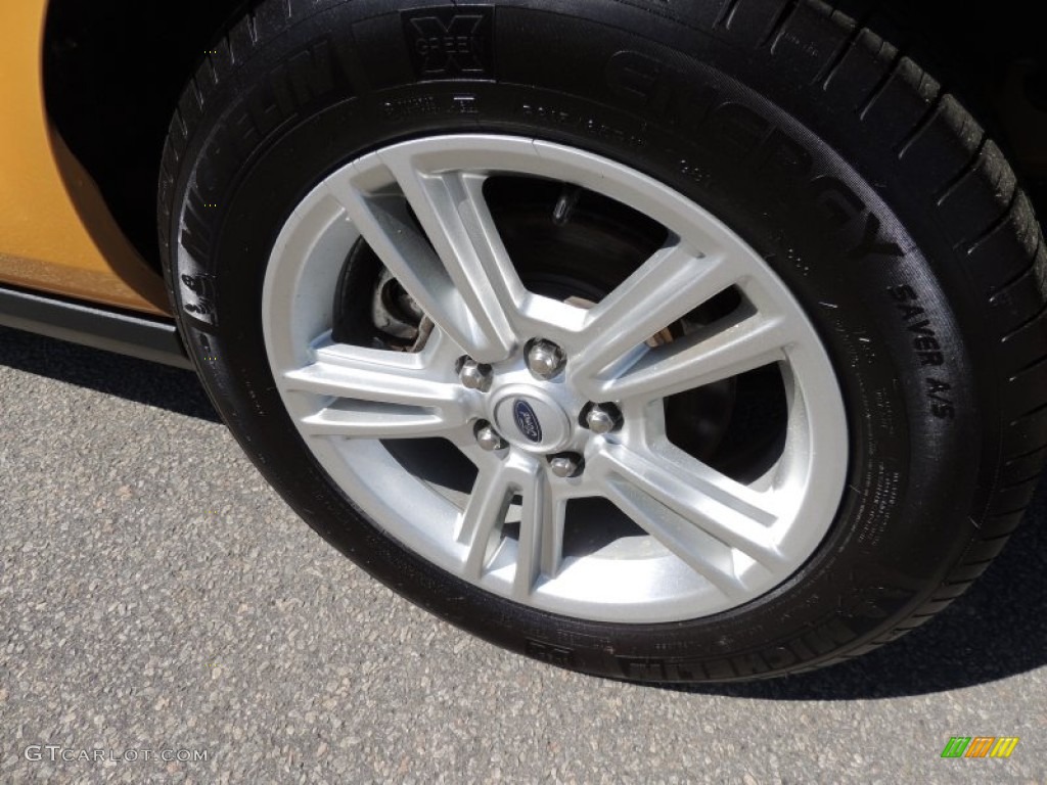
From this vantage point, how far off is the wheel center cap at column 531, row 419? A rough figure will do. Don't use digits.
one hundred eight centimetres

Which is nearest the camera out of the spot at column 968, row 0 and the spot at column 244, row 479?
the spot at column 968, row 0

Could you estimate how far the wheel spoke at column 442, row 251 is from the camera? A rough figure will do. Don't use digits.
one hundred one centimetres

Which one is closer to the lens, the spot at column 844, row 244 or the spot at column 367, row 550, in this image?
the spot at column 844, row 244

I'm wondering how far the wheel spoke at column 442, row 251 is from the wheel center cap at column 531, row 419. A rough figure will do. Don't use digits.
fifteen centimetres

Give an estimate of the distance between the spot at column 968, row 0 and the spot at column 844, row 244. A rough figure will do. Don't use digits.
twenty centimetres

